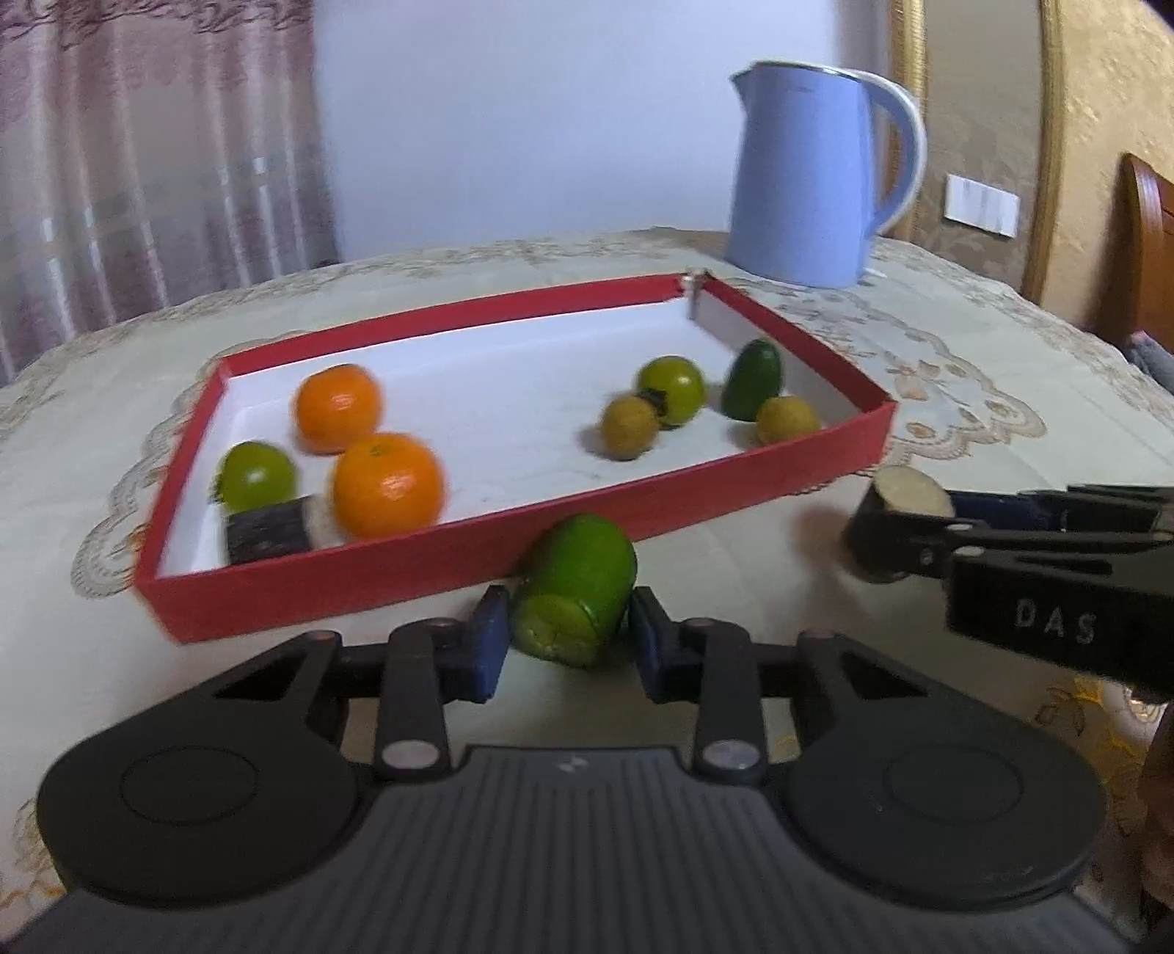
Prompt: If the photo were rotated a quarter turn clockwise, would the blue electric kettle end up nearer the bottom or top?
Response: bottom

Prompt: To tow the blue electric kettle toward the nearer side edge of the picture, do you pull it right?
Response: yes

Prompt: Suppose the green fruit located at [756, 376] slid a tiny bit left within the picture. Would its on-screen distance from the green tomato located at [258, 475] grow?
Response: no

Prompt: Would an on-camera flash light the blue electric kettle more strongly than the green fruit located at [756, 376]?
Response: no

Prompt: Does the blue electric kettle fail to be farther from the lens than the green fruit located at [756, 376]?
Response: no

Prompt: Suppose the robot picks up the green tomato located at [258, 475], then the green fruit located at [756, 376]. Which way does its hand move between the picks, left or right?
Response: right

